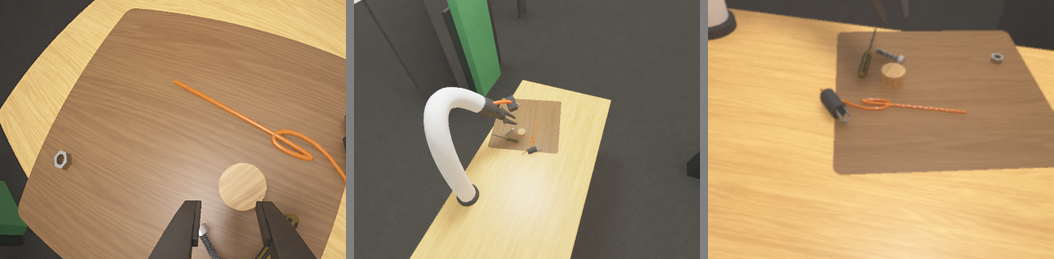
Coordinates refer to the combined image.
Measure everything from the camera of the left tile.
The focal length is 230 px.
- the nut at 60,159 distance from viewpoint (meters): 0.250
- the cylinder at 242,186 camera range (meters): 0.171
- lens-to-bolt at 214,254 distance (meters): 0.169
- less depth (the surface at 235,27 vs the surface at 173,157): surface at 173,157
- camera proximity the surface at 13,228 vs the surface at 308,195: surface at 308,195
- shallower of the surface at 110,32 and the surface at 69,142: surface at 69,142
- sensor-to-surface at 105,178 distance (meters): 0.231
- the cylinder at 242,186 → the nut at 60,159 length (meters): 0.204
